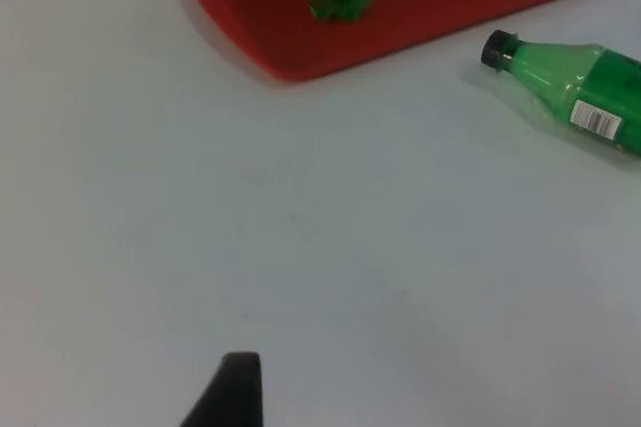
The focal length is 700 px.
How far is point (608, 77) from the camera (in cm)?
50.6
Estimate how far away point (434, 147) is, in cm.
54.8
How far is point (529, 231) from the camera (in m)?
0.492
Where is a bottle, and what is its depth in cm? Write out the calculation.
Position in the image: (588, 85)
Edges: (555, 116), (588, 45)
Apparent span = sqrt((588 - 555)^2 + (116 - 45)^2) = 78 px
Physical span ≈ 5.8 cm
Distance = focal length * physical span / apparent span = 700 * 5.8 / 78 = 52.1 cm
